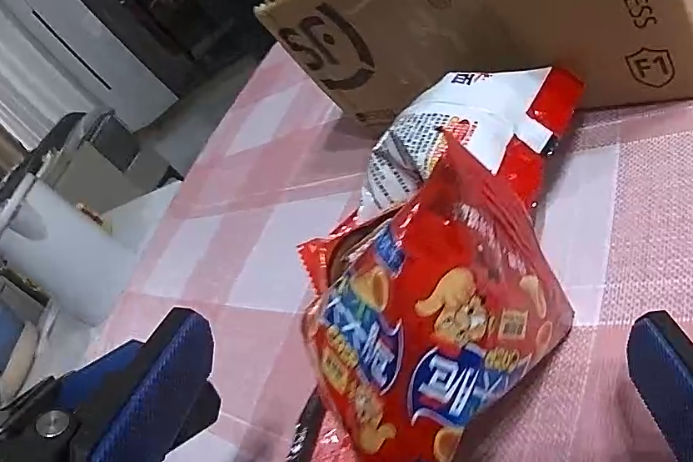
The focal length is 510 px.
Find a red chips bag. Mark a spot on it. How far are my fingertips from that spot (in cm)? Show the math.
Where the fingertips would meet: pixel (425, 314), depth ≈ 12.9 cm
Red chips bag: pixel (447, 303), depth ≈ 12.1 cm
Ahead = object depth − fingertip depth = 12.1 − 12.9 = -0.8 cm
Right of the fingertips ≈ 0.5 cm
Down from the fingertips ≈ -0.5 cm
Total distance = √(ahead² + right² + down²) = √((-0.8)² + 0.5² + (-0.5)²) = 1.1 cm
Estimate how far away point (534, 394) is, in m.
0.16
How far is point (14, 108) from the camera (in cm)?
297.8
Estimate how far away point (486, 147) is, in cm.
18.4
